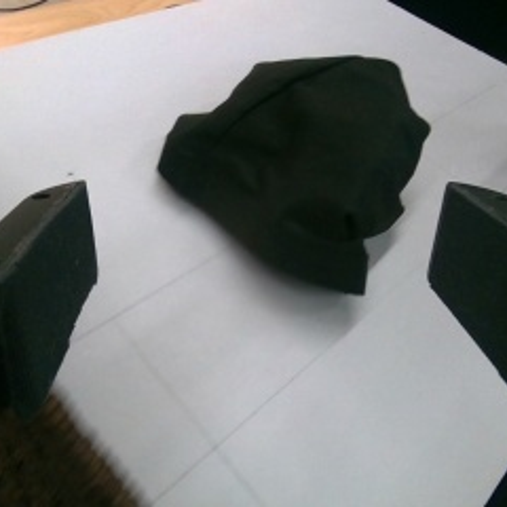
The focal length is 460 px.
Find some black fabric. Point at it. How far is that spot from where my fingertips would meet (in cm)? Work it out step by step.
Where the fingertips would meet: at (254, 233), depth ≈ 10.8 cm
Black fabric: at (292, 163), depth ≈ 27.8 cm
Ahead = object depth − fingertip depth = 27.8 − 10.8 = 17.0 cm
Right of the fingertips ≈ 3.0 cm
Down from the fingertips ≈ -5.0 cm
Straight-line distance = √(ahead² + right² + down²) = √(17.0² + 3.0² + (-5.0)²) = 18.0 cm
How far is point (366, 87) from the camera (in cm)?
31.1
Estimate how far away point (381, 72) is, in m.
0.33
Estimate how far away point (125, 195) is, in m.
0.33
